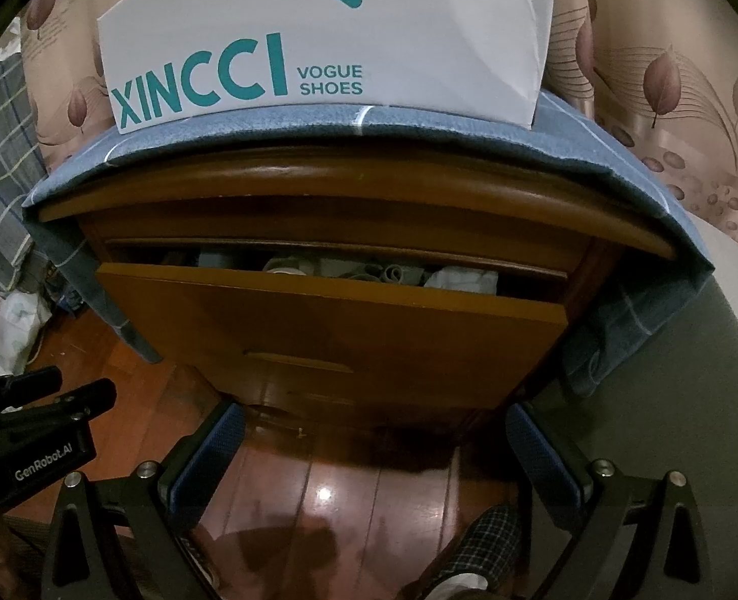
<question>Looking at this photo, what's the depth of pixel (440,227)?
A: 67 mm
B: 164 mm
C: 256 mm
D: 105 mm</question>
<answer>B</answer>
<question>What is the distance between pixel (565,225) and pixel (440,227), measured point to point?
A: 68 mm
B: 34 mm</question>
<answer>A</answer>
<question>How far is pixel (434,341) to pixel (219,100)?
A: 202 mm
B: 102 mm</question>
<answer>A</answer>
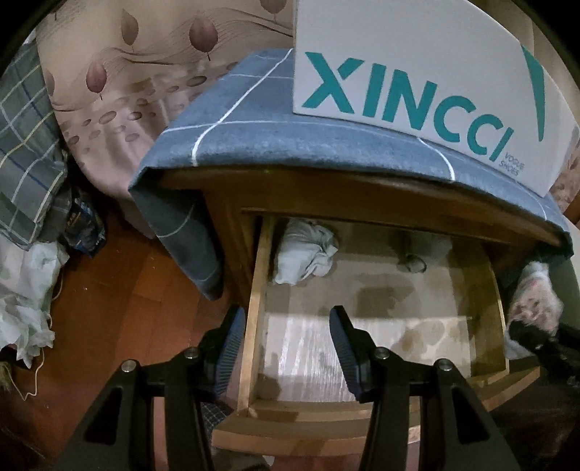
<question>Looking at this photo, what's the depth of pixel (245,217)?
A: 208 mm
B: 386 mm</question>
<answer>A</answer>
<question>What is the distance between pixel (303,328) and pixel (245,217), measured point to point?
A: 154 mm
B: 71 mm
C: 335 mm</question>
<answer>A</answer>
<question>How far is pixel (130,254) to pixel (199,359)?
A: 467 mm
B: 709 mm</question>
<answer>B</answer>
